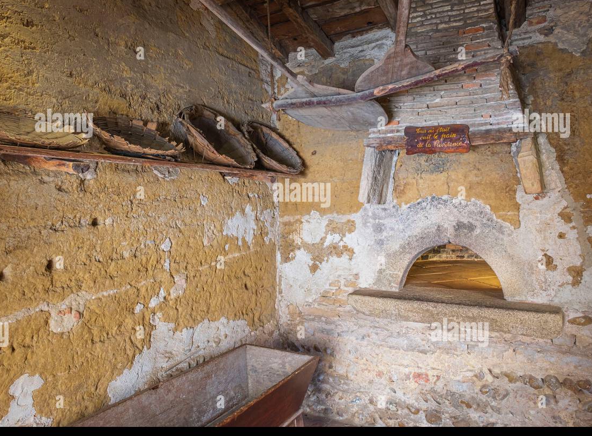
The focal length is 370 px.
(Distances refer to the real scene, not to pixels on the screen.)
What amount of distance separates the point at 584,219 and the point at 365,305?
182 cm

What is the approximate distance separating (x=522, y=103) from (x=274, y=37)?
2.43 meters

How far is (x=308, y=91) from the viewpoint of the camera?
8.92 ft

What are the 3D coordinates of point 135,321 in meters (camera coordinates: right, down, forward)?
(-1.06, 0.68, 2.48)

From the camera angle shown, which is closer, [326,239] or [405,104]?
[405,104]

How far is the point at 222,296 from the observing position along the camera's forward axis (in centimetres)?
323

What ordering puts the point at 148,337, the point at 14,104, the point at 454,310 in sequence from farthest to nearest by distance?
the point at 454,310, the point at 148,337, the point at 14,104

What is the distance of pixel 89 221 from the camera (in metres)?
2.25

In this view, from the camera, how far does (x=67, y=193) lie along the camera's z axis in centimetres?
213

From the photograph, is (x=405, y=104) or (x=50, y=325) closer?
(x=50, y=325)

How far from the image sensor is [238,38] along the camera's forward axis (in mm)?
3590

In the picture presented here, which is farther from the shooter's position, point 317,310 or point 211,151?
point 317,310

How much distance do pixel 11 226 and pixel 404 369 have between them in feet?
10.2

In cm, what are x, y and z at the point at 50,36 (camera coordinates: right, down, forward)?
(-137, -101, 210)

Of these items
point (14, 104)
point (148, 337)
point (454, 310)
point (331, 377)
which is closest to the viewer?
point (14, 104)

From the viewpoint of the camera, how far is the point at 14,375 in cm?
187

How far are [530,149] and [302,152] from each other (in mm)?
2040

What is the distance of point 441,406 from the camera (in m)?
3.20

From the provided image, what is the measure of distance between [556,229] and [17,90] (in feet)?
11.9

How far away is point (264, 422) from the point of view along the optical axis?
2.32 m

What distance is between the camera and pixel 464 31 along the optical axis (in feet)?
9.42

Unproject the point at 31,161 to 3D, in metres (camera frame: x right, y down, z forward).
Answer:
(-1.36, -0.29, 1.95)

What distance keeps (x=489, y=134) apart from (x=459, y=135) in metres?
0.20
